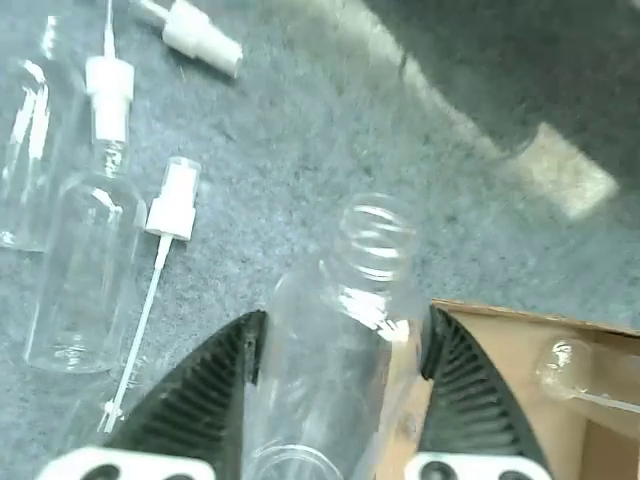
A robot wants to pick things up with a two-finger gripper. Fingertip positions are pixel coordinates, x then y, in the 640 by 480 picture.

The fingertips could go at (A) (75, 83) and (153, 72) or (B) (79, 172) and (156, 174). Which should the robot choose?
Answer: A

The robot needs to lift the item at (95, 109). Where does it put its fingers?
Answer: [[73, 103], [158, 109]]

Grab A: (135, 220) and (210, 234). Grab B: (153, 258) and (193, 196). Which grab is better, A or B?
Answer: A

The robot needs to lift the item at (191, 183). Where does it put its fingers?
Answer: [[131, 219], [213, 238]]

